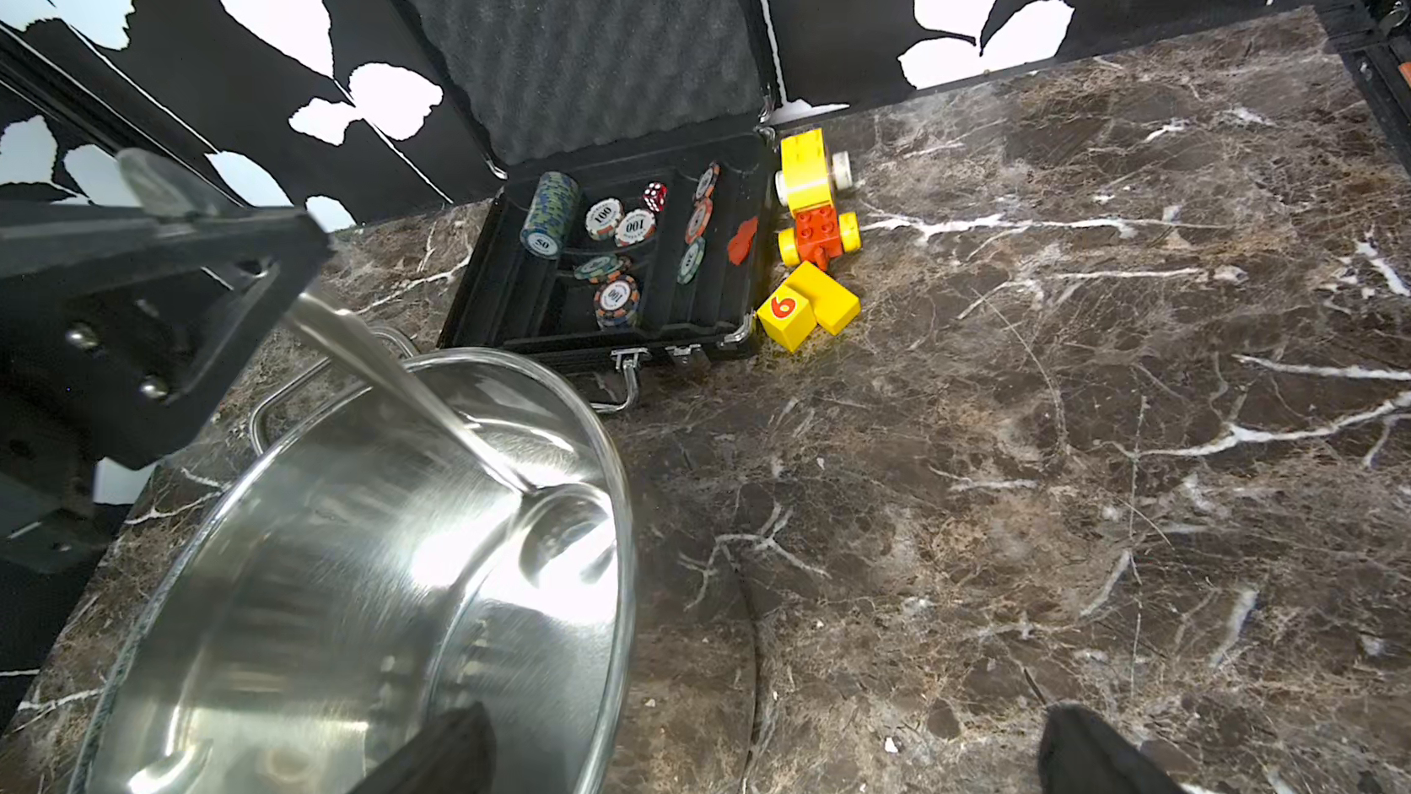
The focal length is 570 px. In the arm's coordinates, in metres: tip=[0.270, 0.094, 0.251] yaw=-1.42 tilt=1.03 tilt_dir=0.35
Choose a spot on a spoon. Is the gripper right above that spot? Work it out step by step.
Spoon: pixel (411, 395)
Where the gripper would land: (909, 756)
Gap right in the picture ≈ -0.199 m
Gap up in the picture ≈ 0.137 m
Picture right, in the arm's axes = (cos(yaw), sin(yaw)) = (cos(-1.42), sin(-1.42)) = (0.150, -0.989)
Picture up, in the arm's axes = (-sin(yaw), cos(yaw)) = (0.989, 0.150)
Move = gap right × picture right + gap up × picture up = -0.199 × (0.150, -0.989) + 0.137 × (0.989, 0.150) = (0.106, 0.217) m
New position = tip + move = (0.270, 0.094) + (0.106, 0.217) = (0.376, 0.311) m
Distance to move = √(0.106² + 0.217²) = 0.242 m
Lined up (within 0.02 m)? 0.242 ≥ 0.02, so no
